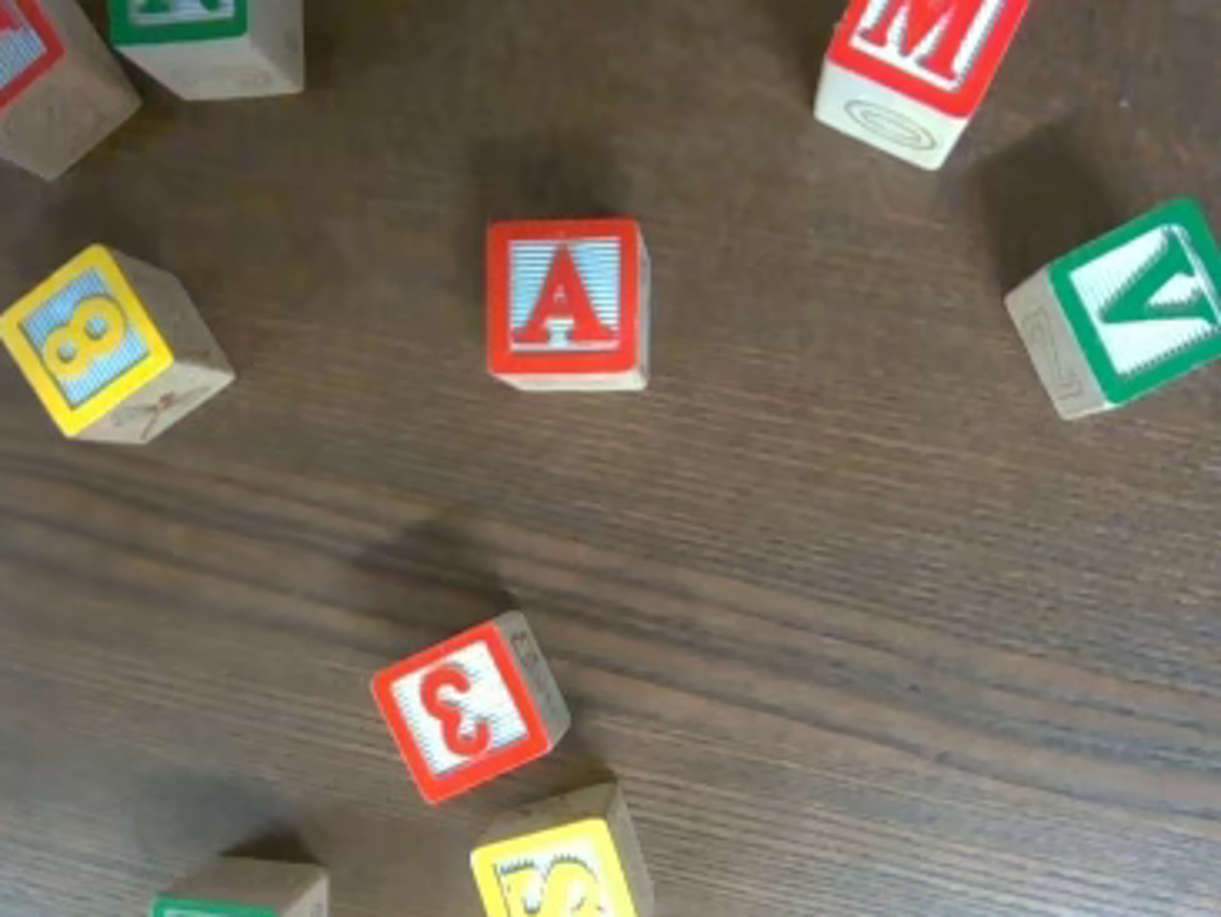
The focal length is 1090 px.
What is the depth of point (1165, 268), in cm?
20.1
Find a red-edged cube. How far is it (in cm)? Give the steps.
Position in the image: (472, 701)
Edge pixels: (444, 645), (503, 772)
Size in pixels = √((503 - 444)² + (772 - 645)²) = 140 px
Real size ≈ 2.9 cm
Distance = focal length × real size / size in pixels = 1090 × 2.9 / 140 = 22.6 cm
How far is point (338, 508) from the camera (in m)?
0.256
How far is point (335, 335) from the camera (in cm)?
25.3
